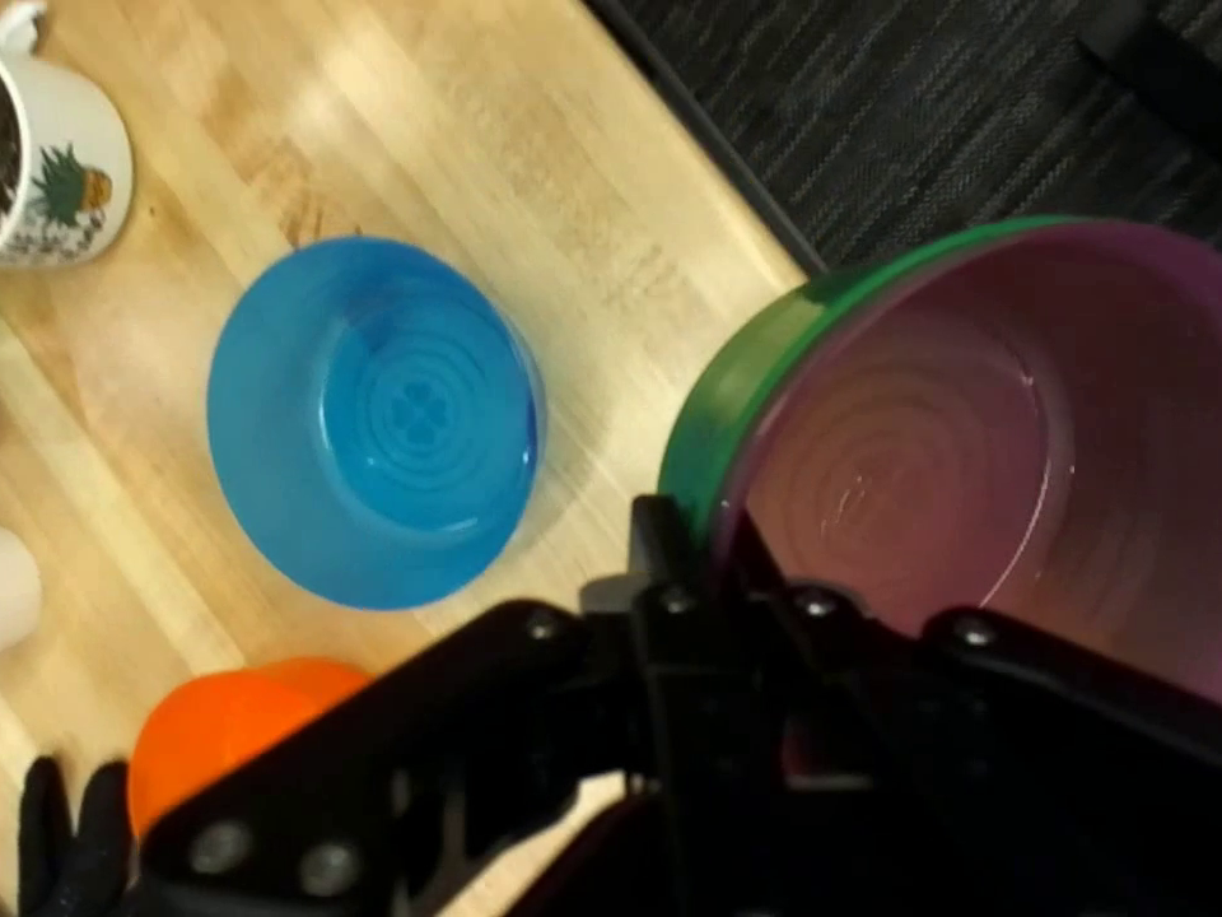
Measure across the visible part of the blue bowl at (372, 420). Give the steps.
True span ≈ 12.1 cm
Opposite edges: (243, 295), (502, 553)
Span in the image = √((502 - 243)² + (553 - 295)²) = 366 px
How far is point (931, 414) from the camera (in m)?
0.20
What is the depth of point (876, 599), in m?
0.22
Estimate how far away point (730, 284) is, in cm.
29.5
